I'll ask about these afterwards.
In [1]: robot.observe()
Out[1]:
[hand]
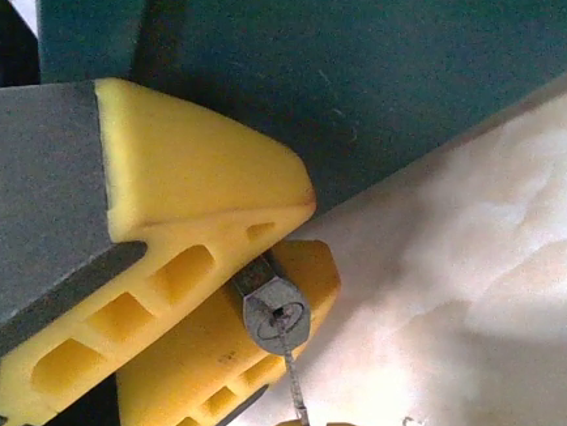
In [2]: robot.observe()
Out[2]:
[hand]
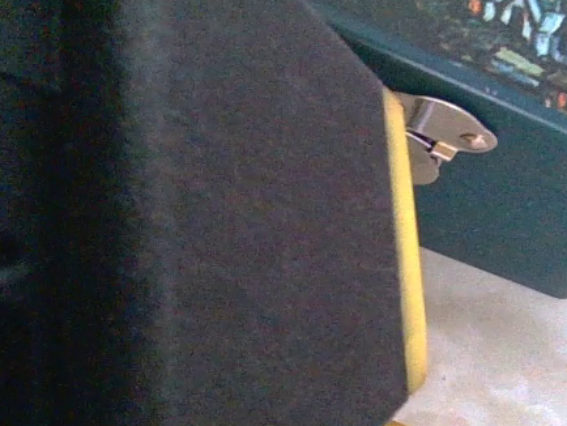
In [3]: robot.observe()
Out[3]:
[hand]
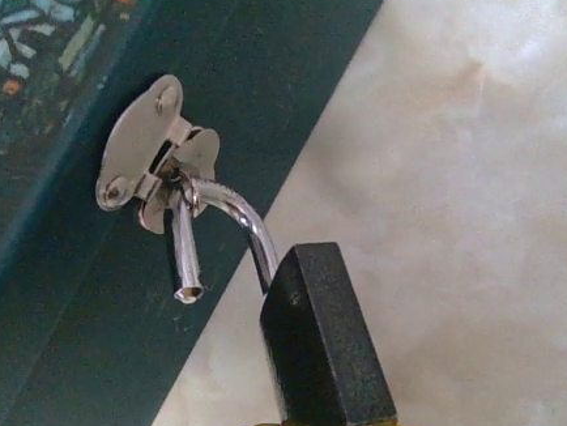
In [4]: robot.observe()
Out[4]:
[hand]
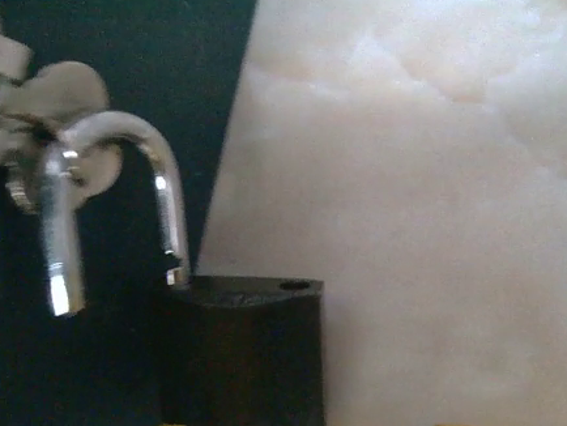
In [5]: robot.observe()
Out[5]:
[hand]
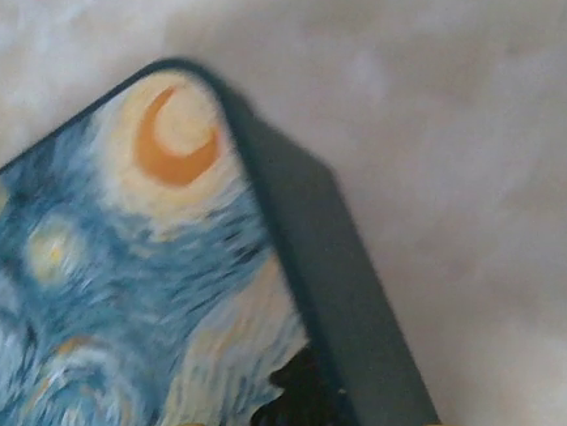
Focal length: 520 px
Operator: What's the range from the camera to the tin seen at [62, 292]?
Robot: About 108 mm.
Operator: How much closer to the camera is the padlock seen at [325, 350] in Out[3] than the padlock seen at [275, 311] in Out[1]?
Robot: 34 mm.
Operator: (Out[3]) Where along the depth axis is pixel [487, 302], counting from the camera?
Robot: About 120 mm.
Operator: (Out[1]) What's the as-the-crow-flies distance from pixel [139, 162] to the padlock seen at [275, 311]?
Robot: About 42 mm.
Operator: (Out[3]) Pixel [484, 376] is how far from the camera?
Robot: About 116 mm.
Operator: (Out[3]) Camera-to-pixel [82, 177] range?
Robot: About 72 mm.
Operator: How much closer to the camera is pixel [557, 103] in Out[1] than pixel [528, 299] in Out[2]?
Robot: 51 mm.
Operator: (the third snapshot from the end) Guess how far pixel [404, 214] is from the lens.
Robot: About 132 mm.
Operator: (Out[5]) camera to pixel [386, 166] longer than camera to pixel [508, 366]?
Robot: Yes.
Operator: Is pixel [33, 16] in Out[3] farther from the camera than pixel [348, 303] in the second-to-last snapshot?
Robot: No.
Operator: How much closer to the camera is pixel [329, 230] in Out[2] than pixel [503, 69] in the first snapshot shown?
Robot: 47 mm.
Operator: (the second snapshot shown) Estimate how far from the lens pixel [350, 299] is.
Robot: About 44 mm.
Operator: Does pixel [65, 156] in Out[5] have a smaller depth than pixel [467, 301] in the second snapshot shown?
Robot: Yes.
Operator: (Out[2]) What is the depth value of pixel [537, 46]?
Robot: About 84 mm.
